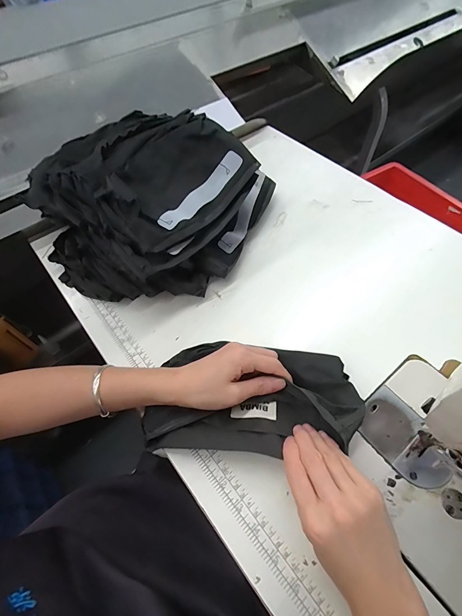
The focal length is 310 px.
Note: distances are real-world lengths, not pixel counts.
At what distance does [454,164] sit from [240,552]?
2.369 meters

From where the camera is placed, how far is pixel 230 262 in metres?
0.449

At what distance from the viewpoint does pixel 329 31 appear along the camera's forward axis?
100.2 cm

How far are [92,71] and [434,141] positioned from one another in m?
1.960

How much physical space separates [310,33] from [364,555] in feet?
4.121

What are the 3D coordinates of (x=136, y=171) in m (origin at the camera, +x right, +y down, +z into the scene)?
(-0.129, -0.185, 0.426)

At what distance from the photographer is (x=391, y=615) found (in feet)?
0.692

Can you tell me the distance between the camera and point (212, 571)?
37.4 cm

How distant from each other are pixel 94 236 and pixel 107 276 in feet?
0.169

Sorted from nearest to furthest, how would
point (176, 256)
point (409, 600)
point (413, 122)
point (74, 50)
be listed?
point (409, 600) → point (176, 256) → point (74, 50) → point (413, 122)

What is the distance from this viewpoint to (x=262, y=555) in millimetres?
279

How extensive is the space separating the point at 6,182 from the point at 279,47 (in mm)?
832

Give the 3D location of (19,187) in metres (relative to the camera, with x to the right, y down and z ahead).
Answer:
(-0.418, -0.239, 0.618)

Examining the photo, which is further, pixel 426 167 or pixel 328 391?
pixel 426 167

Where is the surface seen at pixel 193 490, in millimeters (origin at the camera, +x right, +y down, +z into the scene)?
(-36, 178, 305)

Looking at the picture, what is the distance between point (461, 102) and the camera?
182.8cm

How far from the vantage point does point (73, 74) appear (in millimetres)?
679

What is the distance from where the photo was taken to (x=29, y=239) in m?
0.503

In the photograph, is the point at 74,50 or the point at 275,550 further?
the point at 74,50

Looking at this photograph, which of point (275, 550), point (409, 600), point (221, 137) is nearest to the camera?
point (409, 600)

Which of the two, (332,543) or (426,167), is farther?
(426,167)

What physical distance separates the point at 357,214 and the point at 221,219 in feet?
0.800

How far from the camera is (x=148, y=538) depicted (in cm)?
38.5
